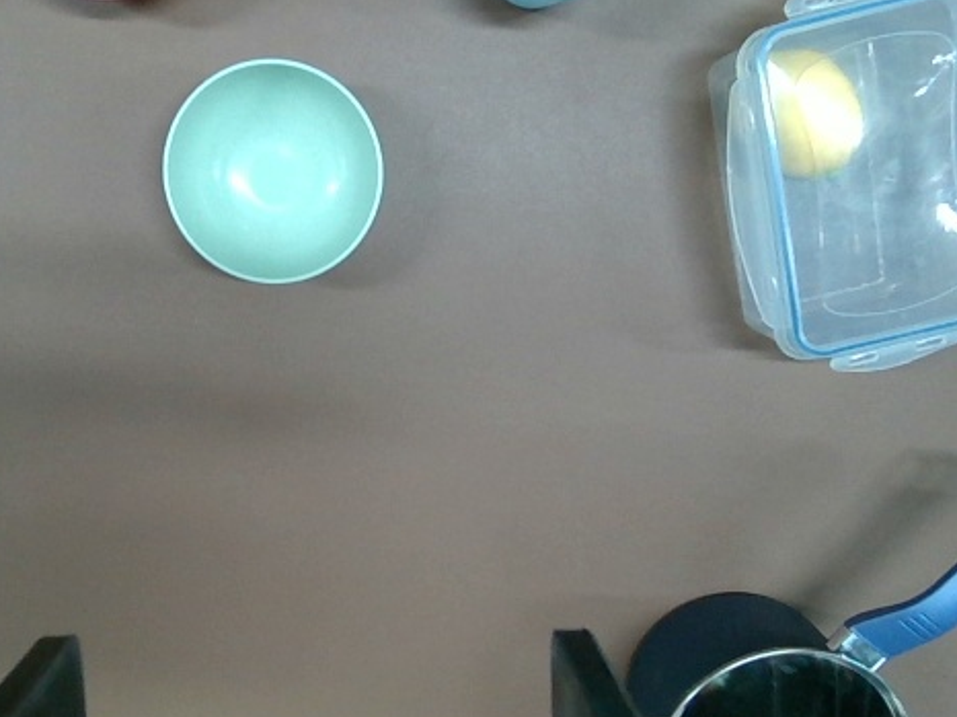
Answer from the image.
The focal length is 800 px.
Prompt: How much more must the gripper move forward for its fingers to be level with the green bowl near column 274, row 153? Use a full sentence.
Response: Along where the gripper points, the separation between its tips and the green bowl is 37.6 cm.

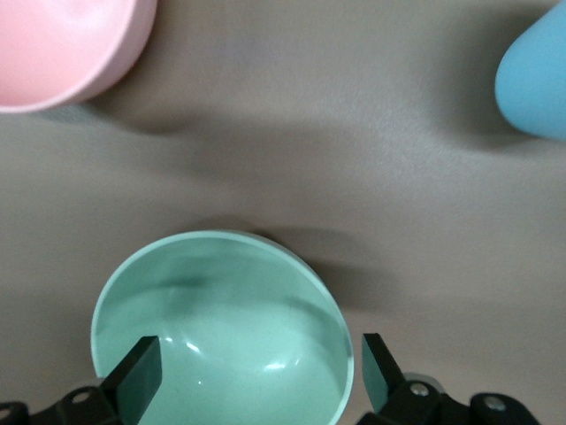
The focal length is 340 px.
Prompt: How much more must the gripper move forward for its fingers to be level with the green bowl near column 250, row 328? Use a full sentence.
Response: Along where the gripper points, the separation between its tips and the green bowl is 5.3 cm.

